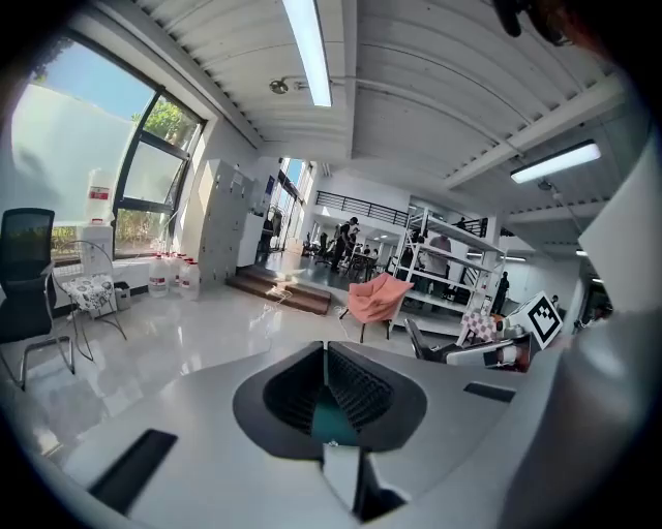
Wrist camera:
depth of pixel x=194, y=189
Roughly 161.4cm
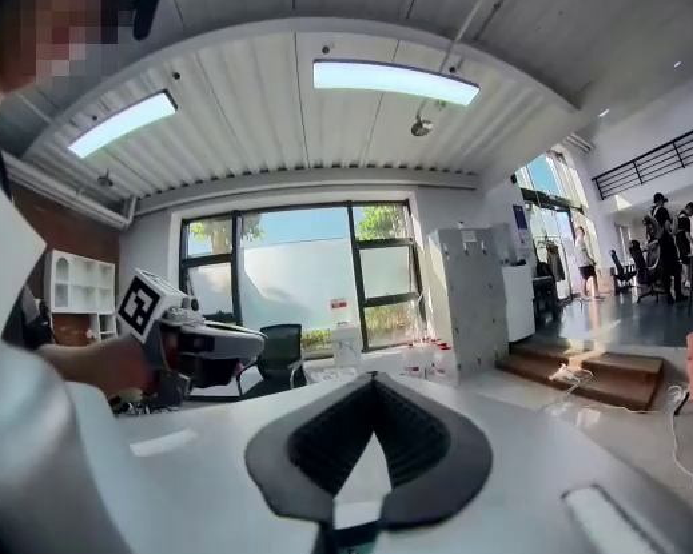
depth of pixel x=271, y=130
Roughly 171.9cm
